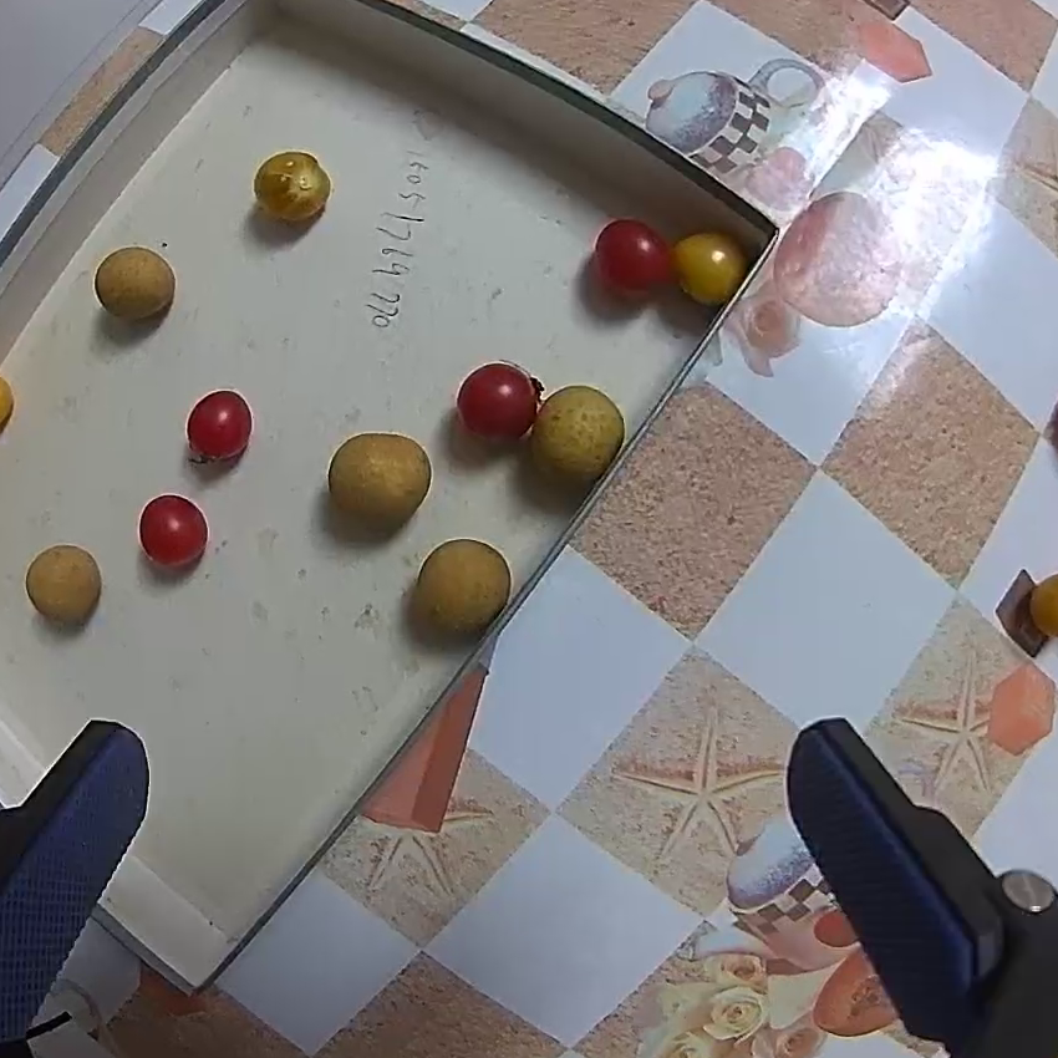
Estimate the camera's range to the yellow-green fruit @ (578, 433). Use cm. Answer: 20.0
What's the minimum gripper opening that fits around the yellow-green fruit @ (578, 433), in cm? Answer: 2.4
I'd like to know the width of the red cherry tomato @ (494, 400). Use cm. Answer: 2.2
